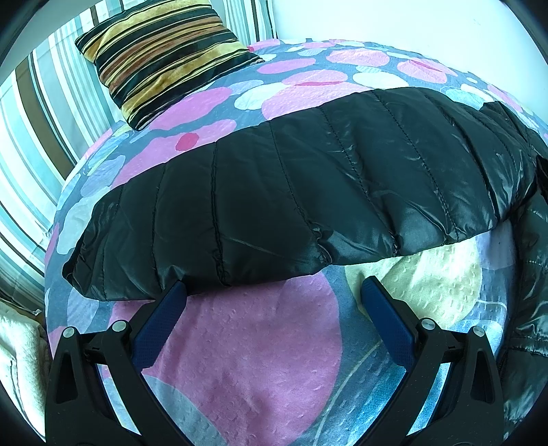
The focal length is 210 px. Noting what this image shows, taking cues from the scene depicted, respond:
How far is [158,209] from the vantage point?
0.425 ft

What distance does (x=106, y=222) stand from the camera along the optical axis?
0.438ft

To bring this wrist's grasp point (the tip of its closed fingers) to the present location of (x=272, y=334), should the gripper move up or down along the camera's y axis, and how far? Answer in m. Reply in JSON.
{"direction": "down", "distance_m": 0.018}

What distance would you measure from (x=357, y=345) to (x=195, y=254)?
9.4cm

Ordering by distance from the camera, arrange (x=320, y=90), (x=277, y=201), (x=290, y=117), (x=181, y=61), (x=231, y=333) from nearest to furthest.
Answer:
(x=231, y=333) < (x=277, y=201) < (x=290, y=117) < (x=320, y=90) < (x=181, y=61)

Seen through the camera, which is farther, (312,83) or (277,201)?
(312,83)

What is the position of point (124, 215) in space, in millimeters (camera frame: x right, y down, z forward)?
(-116, -5, 133)

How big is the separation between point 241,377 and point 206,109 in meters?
0.344

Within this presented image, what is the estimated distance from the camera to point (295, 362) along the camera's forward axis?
0.261ft

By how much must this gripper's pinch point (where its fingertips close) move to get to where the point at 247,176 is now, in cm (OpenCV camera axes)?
(-1.7, -6.4, 0.1)

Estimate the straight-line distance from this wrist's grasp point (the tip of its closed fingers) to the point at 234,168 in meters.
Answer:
0.076

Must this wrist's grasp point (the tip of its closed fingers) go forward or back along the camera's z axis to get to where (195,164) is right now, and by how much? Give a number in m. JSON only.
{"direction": "forward", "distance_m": 0.021}

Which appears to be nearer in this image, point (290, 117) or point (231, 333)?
point (231, 333)

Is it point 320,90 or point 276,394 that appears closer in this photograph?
point 276,394

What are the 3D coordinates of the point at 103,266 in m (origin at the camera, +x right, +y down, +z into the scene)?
(-0.122, 0.032, 0.111)

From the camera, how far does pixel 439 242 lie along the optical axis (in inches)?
3.86

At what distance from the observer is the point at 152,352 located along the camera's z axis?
64mm

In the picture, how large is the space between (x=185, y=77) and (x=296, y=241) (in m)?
0.494

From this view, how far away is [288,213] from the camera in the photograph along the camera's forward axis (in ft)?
0.368

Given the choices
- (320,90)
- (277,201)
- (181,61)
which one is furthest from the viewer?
(181,61)

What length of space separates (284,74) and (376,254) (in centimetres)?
37.8

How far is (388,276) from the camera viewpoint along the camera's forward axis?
0.100 metres

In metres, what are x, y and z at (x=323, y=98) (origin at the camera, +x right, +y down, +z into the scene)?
(0.061, -0.155, 0.229)

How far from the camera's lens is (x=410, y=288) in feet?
0.292

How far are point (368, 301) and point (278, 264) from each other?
0.048 metres

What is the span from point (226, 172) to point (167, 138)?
0.177 metres

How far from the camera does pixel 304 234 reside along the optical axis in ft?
0.343
